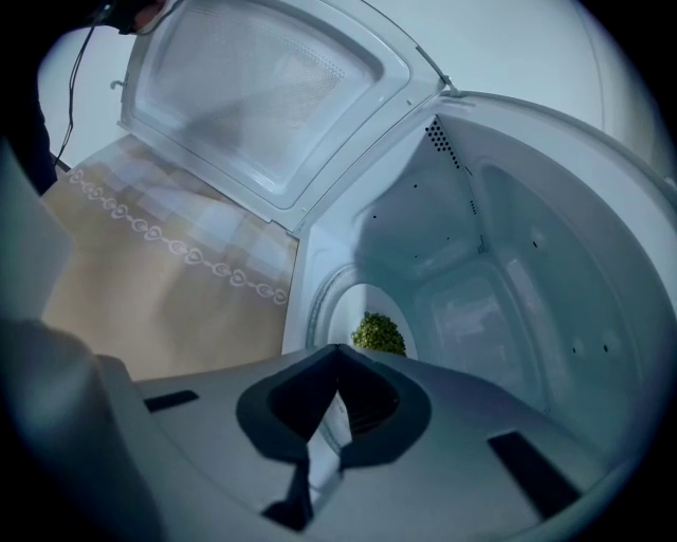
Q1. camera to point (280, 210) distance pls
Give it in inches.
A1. About 7.2 in from the camera.

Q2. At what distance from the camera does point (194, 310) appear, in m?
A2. About 0.102 m.

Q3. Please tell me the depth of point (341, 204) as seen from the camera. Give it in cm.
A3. Approximately 16.9 cm.

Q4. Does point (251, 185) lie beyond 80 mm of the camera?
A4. Yes.

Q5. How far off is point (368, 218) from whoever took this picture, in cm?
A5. It's about 19.0 cm away.

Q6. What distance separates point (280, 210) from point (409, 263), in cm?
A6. Best guess: 22.6 cm.

